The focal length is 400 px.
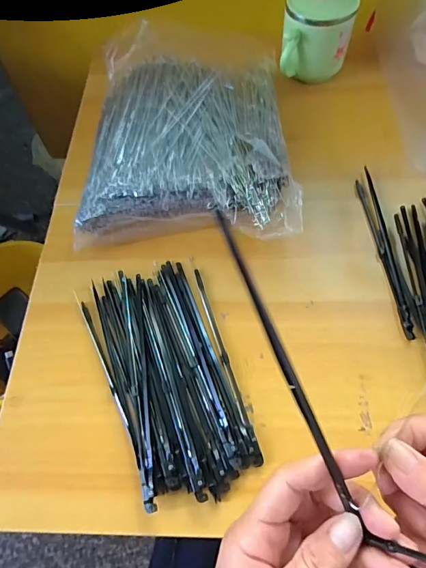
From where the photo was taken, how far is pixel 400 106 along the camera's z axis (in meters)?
0.452

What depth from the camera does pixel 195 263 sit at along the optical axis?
383 millimetres

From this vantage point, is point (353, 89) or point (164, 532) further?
point (353, 89)

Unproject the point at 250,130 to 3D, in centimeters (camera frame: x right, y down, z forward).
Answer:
(3.7, -15.1, 39.1)

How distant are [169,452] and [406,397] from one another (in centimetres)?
19.0

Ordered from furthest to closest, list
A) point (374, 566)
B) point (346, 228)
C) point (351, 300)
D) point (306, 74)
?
point (306, 74)
point (346, 228)
point (351, 300)
point (374, 566)

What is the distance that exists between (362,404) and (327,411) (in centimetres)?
2.8

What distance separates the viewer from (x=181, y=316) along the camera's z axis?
1.167 ft

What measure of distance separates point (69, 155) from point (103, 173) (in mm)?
113

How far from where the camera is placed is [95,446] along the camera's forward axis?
31.3 cm

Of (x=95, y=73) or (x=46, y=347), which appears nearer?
(x=46, y=347)

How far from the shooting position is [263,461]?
29.8 cm

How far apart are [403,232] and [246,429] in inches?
9.22

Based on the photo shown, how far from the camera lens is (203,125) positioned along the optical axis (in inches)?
15.31

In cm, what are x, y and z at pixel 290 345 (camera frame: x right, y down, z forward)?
(6.7, 5.3, 34.4)

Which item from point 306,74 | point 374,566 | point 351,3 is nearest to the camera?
point 374,566

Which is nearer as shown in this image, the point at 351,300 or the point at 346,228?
the point at 351,300

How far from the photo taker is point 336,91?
1.623ft

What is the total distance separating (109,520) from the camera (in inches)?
11.27

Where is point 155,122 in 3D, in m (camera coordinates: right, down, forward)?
(-0.056, -0.158, 0.391)

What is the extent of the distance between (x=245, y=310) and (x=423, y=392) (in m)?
0.157

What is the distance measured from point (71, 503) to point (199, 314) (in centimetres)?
17.5

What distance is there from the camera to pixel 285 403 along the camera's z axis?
0.318 m
